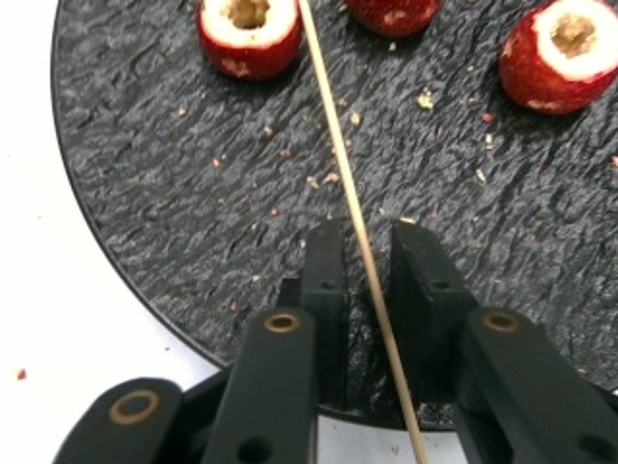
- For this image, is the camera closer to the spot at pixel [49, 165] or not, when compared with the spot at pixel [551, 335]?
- nope
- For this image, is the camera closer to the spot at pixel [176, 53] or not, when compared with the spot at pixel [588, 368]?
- nope
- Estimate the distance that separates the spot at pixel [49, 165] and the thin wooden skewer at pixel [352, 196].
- 9.9 centimeters
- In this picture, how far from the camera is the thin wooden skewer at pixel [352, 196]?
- 11.8 centimeters
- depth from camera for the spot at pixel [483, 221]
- 12.0 centimeters
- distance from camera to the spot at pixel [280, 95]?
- 12.8 centimeters
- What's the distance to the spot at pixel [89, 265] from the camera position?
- 13.3 centimeters
